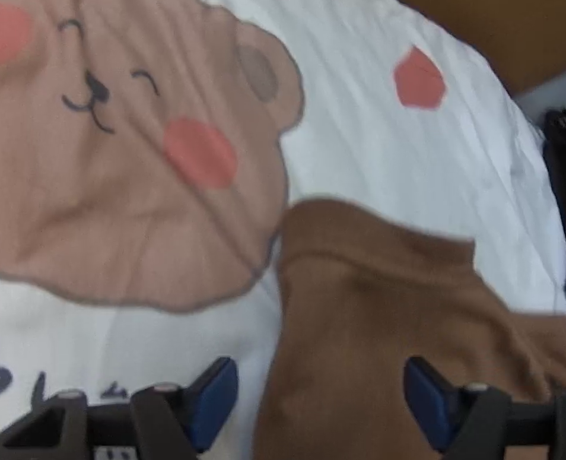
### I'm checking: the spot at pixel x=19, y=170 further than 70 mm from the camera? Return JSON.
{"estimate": true}

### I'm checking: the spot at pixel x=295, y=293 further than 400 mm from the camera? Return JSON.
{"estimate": false}

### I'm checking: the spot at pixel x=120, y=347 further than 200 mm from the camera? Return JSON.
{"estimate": false}

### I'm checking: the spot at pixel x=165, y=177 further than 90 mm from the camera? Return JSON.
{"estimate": true}

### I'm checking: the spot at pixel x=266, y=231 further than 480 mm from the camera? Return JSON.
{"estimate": false}

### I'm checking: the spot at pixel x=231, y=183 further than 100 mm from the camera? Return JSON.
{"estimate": true}

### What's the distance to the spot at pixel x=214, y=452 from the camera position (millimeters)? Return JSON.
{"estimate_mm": 144}

